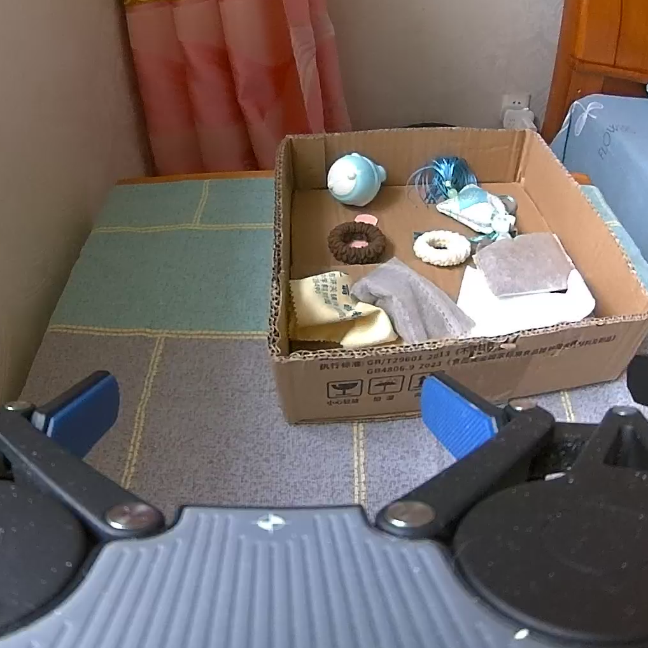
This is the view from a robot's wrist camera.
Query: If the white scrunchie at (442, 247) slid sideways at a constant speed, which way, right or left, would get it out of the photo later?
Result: left
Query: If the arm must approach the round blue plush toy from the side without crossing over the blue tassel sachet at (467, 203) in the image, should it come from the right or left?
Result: left
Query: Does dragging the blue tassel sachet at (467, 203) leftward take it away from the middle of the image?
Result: no
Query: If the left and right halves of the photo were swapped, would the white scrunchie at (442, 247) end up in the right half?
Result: no
